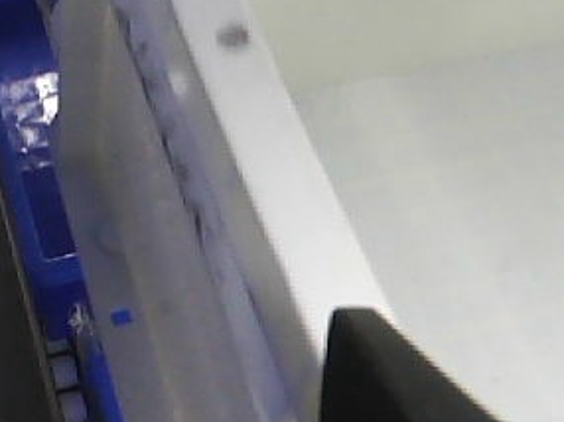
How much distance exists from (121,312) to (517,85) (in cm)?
22.1

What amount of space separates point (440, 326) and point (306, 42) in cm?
13.0

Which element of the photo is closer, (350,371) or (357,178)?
(350,371)

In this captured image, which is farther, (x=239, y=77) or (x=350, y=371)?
(x=239, y=77)

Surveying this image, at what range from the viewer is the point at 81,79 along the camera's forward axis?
0.34 m

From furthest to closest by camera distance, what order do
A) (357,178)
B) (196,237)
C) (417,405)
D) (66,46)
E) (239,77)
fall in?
(357,178) > (66,46) > (196,237) > (239,77) > (417,405)

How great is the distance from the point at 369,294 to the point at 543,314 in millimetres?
287

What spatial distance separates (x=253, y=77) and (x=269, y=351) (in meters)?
0.05

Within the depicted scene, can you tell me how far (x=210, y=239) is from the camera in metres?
0.20

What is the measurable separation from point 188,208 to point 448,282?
0.770 feet

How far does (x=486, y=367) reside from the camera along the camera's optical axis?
0.41 metres

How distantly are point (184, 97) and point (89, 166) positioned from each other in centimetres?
22.6

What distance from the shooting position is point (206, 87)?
0.17 m

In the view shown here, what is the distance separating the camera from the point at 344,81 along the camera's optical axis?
0.46 meters

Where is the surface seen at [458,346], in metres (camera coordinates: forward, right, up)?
(0.414, 0.070, -0.054)

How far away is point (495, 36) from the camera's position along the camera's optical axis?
47.9 cm

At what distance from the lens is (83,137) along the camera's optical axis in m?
0.40

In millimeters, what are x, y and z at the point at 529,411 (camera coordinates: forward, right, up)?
(413, 96, -78)

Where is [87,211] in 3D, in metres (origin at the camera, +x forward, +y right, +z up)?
(0.429, -0.086, -0.001)

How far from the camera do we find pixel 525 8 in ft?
1.54

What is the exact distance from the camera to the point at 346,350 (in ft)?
0.37

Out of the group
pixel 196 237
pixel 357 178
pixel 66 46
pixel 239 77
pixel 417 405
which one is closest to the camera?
pixel 417 405

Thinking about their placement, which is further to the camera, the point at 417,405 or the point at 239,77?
the point at 239,77
